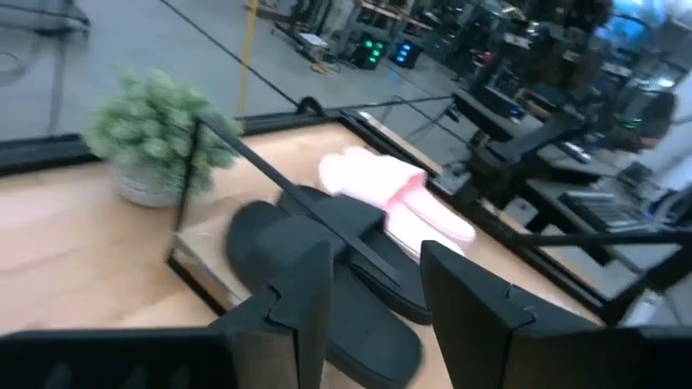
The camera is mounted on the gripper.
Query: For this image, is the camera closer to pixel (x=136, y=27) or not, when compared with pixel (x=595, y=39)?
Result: no
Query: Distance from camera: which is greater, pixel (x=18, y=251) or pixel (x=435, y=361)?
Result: Pixel (x=435, y=361) is more distant.
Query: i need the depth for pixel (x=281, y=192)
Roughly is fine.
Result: Around 0.43 metres.
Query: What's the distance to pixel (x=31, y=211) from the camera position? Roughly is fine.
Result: 0.35 metres or so.
